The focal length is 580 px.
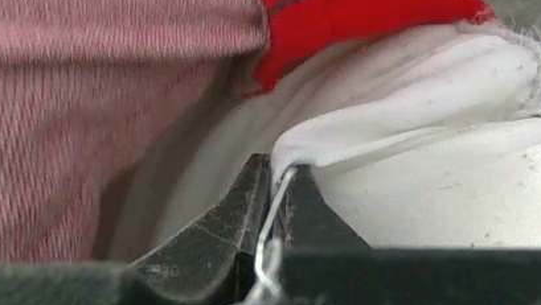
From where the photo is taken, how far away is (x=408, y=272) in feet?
0.112

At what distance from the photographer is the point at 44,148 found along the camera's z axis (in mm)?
125

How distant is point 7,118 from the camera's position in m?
0.118

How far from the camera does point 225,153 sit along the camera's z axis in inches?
6.79

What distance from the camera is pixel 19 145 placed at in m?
0.120

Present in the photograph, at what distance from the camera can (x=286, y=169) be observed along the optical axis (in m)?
0.136

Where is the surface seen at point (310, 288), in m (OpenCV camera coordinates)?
(0.002, 0.008, 0.034)

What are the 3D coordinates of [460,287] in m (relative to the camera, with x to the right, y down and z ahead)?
(0.011, 0.008, 0.033)

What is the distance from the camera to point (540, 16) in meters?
0.397

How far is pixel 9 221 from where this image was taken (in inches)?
4.77

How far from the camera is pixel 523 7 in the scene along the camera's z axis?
0.414 m

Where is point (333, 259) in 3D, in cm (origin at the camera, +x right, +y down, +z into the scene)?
(0.4, 0.6, 3.5)
